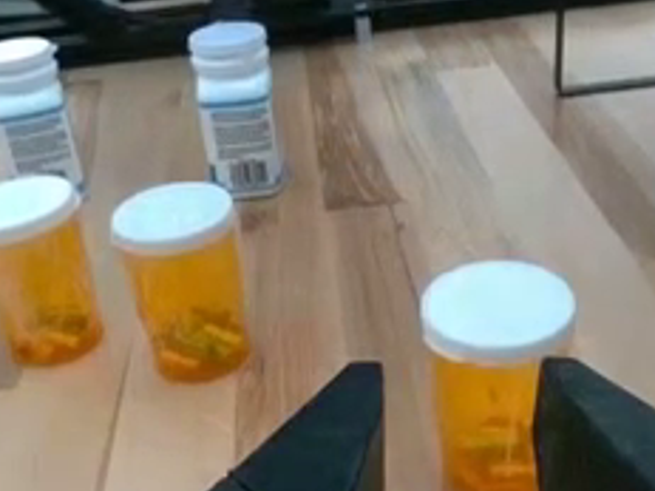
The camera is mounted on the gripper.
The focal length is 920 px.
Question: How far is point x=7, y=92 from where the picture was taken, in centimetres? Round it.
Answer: Approximately 48 centimetres.

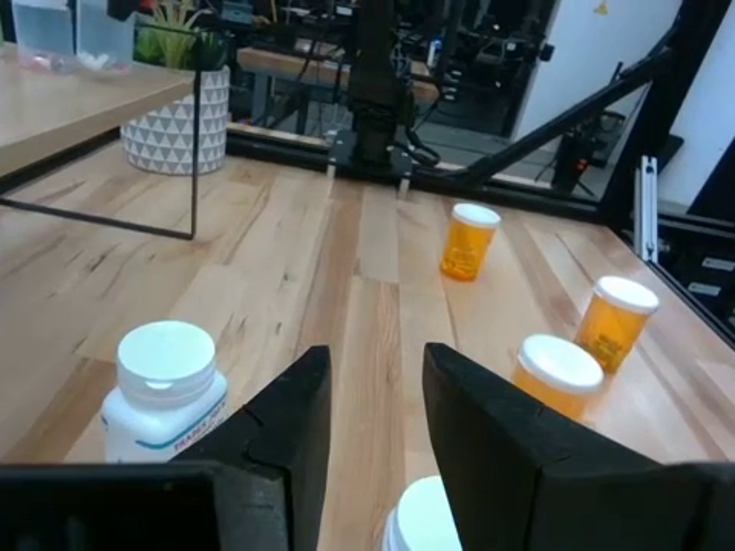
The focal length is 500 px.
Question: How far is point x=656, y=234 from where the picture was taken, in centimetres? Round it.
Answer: Approximately 69 centimetres.

